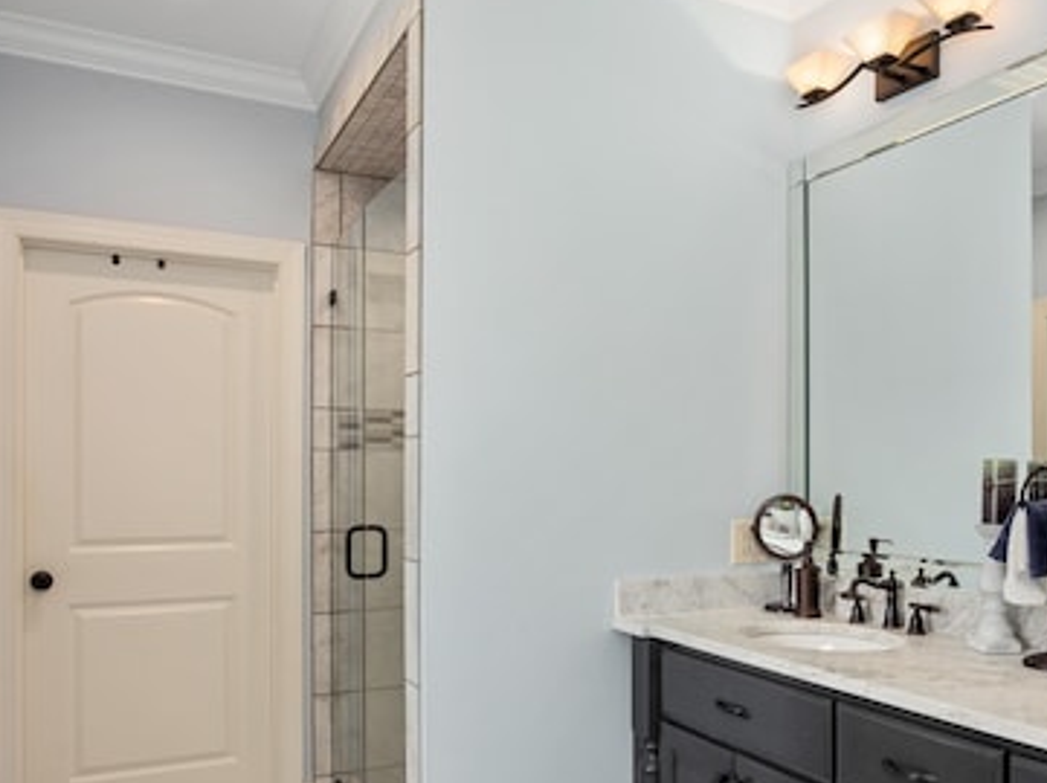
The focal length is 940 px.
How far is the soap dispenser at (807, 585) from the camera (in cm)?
256.8
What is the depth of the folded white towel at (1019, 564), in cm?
192.0
